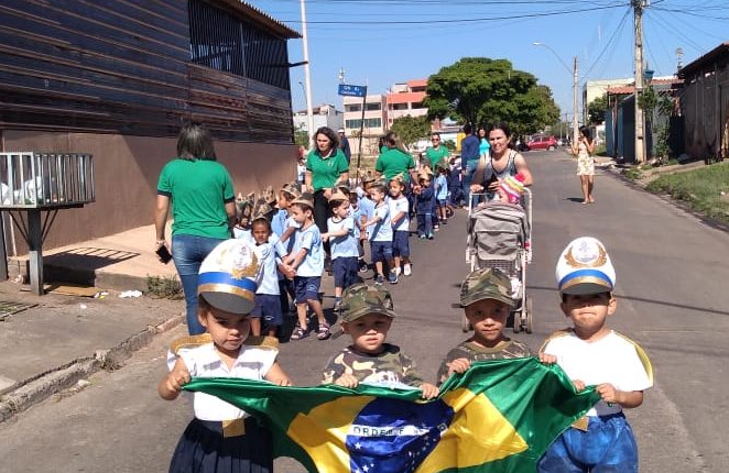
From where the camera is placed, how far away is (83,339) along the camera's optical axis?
873cm

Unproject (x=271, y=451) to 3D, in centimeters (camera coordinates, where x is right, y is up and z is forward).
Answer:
(-36, -84, 364)

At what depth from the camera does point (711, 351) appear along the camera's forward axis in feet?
25.1

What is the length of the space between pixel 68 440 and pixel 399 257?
687cm

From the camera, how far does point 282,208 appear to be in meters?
9.55

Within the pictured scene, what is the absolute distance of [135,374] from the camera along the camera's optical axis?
313 inches

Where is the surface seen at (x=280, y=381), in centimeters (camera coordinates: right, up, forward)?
(-32, -55, 356)

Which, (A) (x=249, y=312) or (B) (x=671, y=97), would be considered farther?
(B) (x=671, y=97)

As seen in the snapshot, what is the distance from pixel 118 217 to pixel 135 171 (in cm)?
114

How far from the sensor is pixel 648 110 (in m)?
38.3

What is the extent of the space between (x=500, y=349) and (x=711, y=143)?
29.4m

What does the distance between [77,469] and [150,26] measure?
42.8ft

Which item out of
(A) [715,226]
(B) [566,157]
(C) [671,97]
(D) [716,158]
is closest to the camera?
(A) [715,226]

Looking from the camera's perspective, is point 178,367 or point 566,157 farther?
point 566,157

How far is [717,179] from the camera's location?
23.7m

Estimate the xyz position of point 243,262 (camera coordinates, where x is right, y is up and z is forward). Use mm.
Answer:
(-451, -98, 3523)

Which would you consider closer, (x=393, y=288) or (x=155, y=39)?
(x=393, y=288)

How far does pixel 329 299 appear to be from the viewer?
1093cm

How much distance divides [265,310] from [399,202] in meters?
4.08

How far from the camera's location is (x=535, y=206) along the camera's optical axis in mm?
22307

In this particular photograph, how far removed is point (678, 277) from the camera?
11391 millimetres

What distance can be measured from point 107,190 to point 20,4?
10.8ft

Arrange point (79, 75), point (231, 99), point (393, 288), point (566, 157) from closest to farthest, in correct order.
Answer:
point (393, 288) < point (79, 75) < point (231, 99) < point (566, 157)
